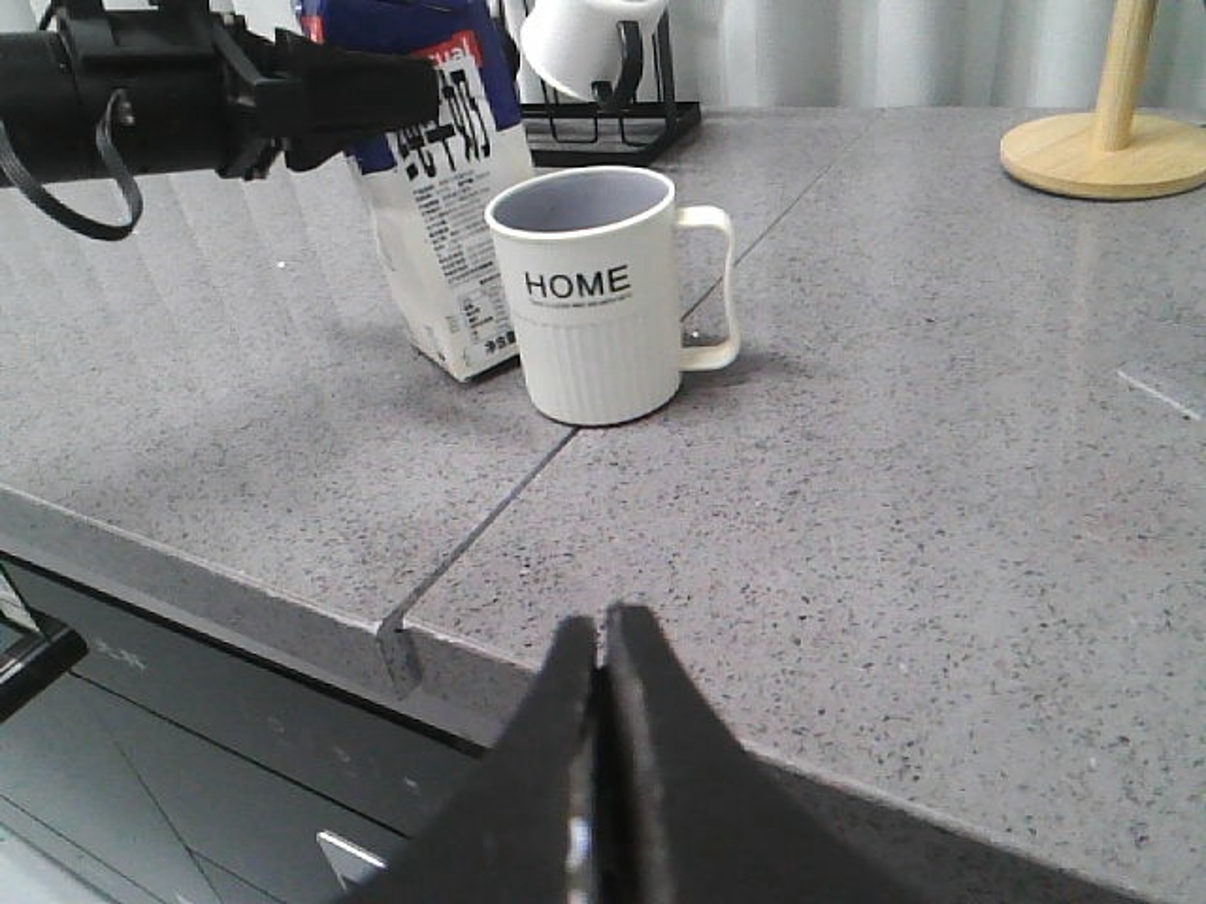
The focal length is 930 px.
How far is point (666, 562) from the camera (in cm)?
34.6
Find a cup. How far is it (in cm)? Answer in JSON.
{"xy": [585, 236], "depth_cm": 36.3}
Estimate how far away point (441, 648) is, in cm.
33.4
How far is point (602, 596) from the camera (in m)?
0.34
